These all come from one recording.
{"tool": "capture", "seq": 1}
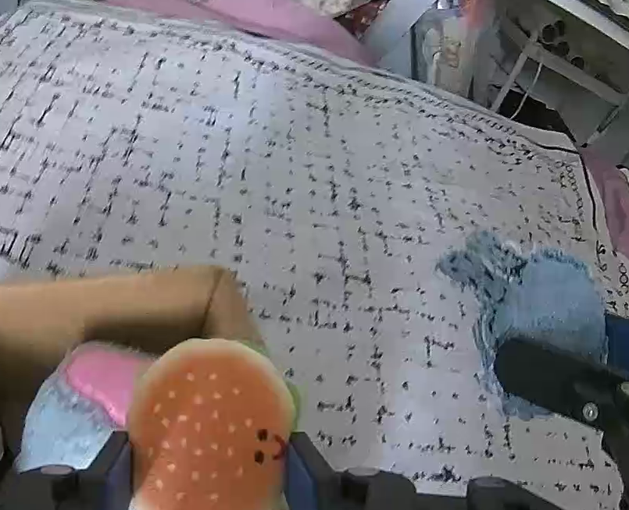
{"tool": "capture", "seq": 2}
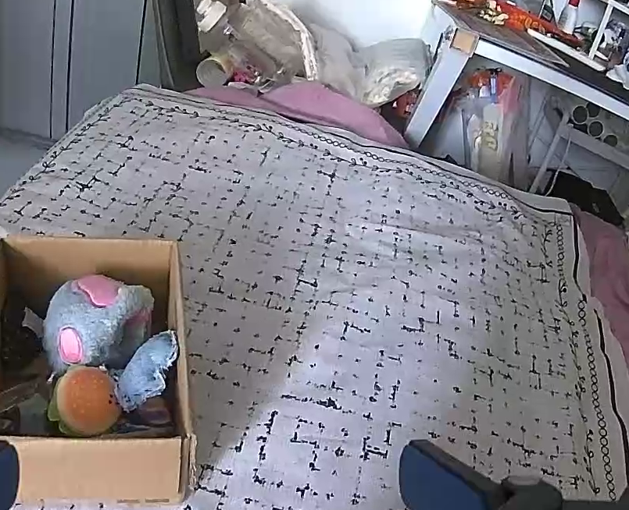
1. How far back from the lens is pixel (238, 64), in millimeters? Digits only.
1145
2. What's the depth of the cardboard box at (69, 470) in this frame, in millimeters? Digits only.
327
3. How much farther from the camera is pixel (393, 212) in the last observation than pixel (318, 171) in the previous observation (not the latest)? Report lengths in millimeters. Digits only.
253
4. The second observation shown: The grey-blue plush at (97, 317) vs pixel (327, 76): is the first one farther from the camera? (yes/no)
no
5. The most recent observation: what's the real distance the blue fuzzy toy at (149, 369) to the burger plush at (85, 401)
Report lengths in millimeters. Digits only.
52
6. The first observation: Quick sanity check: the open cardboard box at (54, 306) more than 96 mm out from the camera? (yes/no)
yes
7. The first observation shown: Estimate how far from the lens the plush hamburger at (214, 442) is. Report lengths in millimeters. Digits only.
136
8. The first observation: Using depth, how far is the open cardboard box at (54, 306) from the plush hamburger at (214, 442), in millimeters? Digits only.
140
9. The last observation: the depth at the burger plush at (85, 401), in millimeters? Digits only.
376
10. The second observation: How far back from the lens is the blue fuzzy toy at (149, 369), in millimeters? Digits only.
386
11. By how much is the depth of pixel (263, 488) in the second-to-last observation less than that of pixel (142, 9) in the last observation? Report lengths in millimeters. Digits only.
1236
